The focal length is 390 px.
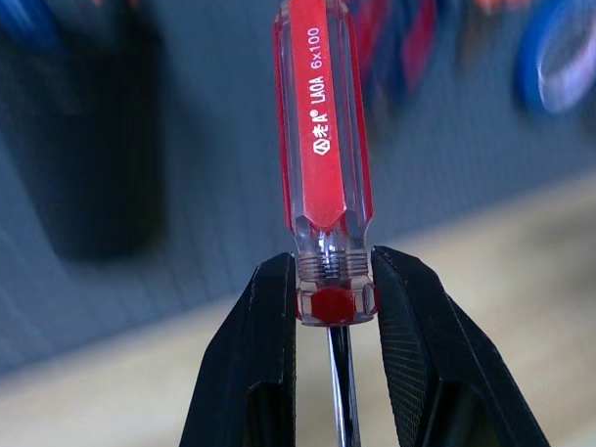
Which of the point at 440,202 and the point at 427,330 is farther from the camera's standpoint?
the point at 440,202

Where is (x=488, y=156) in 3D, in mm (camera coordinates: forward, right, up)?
(429, 214, 76)

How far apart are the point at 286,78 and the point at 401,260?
0.061 meters

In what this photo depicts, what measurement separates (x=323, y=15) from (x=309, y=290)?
0.257 ft

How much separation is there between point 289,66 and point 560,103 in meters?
0.402

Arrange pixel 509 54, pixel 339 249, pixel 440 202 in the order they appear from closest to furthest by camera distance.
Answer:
1. pixel 339 249
2. pixel 509 54
3. pixel 440 202

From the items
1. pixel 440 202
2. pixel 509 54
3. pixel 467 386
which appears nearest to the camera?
pixel 467 386

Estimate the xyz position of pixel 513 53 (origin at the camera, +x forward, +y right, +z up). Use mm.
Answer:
(351, 198, 157)

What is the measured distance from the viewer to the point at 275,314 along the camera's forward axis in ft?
0.239

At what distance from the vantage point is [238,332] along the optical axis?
68 millimetres

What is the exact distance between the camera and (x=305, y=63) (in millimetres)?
109

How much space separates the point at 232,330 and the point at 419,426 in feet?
0.119

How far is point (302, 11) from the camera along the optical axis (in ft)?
0.366

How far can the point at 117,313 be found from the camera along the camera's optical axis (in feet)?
1.179

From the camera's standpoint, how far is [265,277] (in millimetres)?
90

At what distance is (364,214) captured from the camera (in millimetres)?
103

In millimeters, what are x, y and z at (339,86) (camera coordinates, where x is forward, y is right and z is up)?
(107, 11, 38)

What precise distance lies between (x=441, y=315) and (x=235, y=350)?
0.123 feet

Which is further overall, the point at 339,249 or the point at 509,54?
the point at 509,54

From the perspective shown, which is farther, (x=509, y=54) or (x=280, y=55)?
(x=509, y=54)

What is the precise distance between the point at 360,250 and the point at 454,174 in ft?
1.197

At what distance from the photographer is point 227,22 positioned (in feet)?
0.838

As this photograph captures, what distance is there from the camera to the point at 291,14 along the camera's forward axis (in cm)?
11.2
